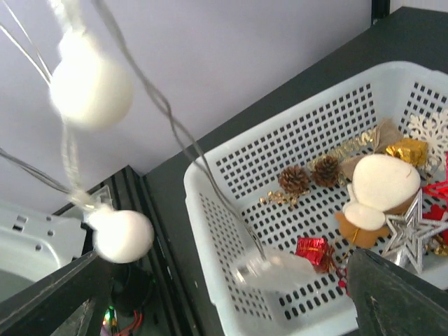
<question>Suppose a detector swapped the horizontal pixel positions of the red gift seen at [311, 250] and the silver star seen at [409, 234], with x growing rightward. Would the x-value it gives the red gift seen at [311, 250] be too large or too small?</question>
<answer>too large</answer>
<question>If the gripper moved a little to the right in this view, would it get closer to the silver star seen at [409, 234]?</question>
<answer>yes</answer>
